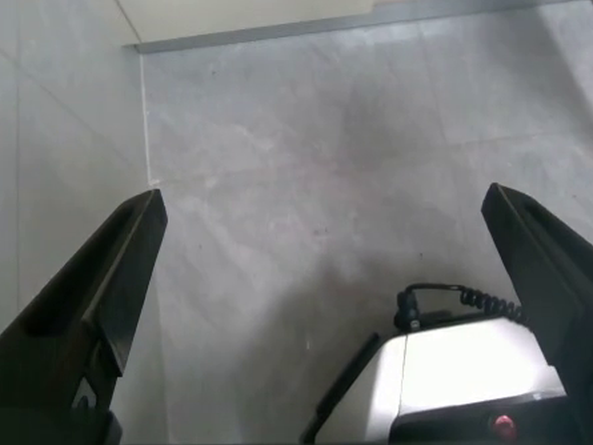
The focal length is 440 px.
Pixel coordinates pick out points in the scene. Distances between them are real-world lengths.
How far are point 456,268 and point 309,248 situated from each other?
0.272 metres

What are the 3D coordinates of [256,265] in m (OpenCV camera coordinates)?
(-0.073, 0.079, 0.788)

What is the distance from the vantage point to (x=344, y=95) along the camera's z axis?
85.8cm

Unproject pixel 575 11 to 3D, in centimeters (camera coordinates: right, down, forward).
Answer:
(59.1, -44.8, 91.2)

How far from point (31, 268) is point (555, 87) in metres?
0.959

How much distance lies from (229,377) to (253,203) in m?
0.313

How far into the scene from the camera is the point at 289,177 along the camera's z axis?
2.686 feet

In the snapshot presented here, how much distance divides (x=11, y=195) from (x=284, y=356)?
1.633 feet

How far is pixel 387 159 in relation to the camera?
83.4 centimetres

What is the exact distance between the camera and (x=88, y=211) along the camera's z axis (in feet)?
1.908

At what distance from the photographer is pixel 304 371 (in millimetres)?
759

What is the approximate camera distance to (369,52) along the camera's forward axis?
2.883 ft

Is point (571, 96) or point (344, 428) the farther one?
point (571, 96)

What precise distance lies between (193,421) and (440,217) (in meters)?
0.578

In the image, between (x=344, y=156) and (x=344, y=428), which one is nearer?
(x=344, y=428)

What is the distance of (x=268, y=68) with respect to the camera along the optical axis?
2.837 ft

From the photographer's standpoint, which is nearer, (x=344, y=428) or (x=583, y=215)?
(x=344, y=428)

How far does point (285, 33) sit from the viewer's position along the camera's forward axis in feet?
2.830

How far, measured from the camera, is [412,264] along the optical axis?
79.8 centimetres

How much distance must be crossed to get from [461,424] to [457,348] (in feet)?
0.297

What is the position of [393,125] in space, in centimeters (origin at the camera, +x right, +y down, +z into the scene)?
(18.9, -18.8, 84.6)
